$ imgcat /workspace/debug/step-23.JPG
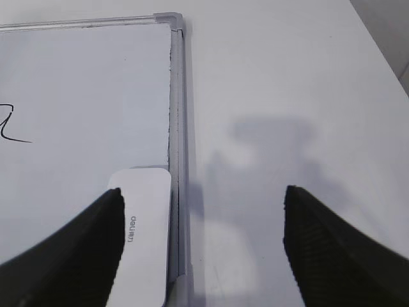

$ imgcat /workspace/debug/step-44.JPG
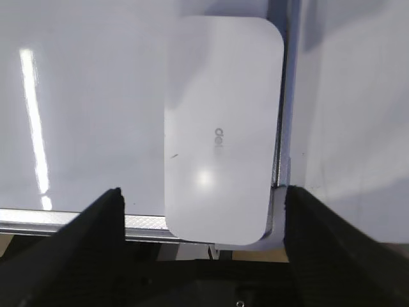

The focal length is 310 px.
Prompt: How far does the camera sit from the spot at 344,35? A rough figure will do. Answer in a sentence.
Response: The spot at 344,35 lies at roughly 0.19 m from the camera.

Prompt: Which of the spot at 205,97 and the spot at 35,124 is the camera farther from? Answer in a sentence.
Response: Measured from the camera, the farther of the spot at 205,97 and the spot at 35,124 is the spot at 35,124.

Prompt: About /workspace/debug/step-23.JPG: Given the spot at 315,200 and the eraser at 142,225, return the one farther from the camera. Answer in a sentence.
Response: In terms of distance to the camera, between the spot at 315,200 and the eraser at 142,225 the larger belongs to the eraser at 142,225.

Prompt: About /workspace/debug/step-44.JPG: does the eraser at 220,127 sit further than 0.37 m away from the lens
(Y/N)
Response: N

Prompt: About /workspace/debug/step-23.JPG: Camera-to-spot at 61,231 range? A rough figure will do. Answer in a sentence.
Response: The spot at 61,231 sits 0.09 m from the camera.

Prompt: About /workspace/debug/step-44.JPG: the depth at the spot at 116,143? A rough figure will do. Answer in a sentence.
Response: From where the picture was taken, the spot at 116,143 is about 0.21 m away.

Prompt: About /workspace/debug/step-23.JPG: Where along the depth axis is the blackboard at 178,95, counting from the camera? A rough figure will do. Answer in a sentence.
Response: The blackboard at 178,95 has a depth from the camera of 0.41 m.

